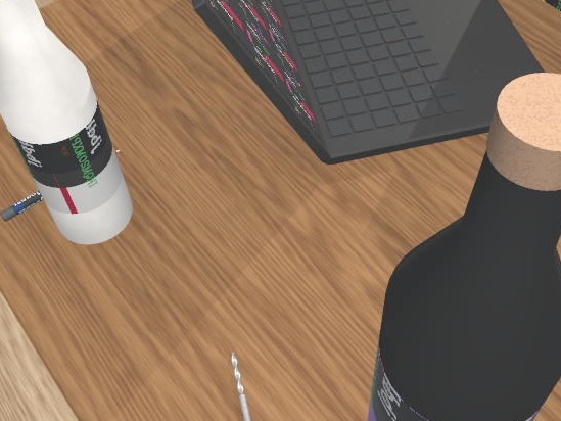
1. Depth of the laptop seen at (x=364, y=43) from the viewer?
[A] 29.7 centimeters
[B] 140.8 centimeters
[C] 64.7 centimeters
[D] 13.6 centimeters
C
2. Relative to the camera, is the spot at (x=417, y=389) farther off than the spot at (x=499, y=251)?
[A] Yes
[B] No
A
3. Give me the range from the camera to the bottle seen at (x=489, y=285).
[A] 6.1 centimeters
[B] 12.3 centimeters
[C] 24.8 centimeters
C
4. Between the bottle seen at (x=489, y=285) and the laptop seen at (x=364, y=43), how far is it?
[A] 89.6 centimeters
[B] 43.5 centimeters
B
